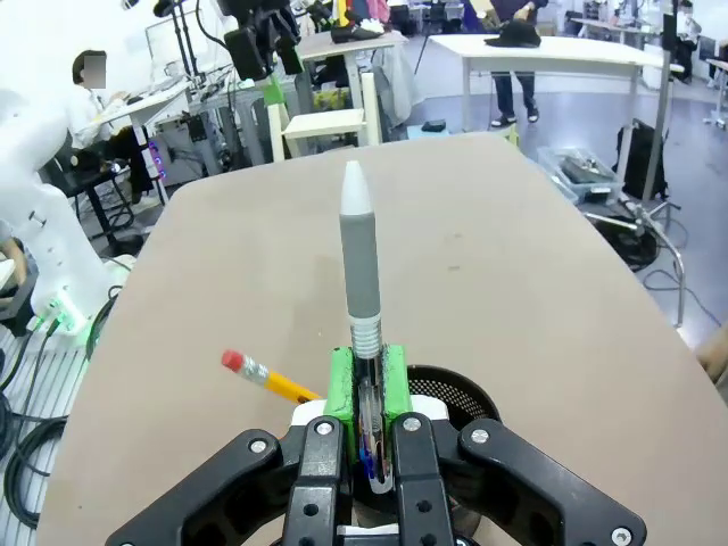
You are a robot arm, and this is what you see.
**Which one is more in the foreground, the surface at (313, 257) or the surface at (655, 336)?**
surface at (655, 336)

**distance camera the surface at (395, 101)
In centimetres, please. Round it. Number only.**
295

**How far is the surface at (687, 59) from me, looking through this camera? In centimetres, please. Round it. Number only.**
351

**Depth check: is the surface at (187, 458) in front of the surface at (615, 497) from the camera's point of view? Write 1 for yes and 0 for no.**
0

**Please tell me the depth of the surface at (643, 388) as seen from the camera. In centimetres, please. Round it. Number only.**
27

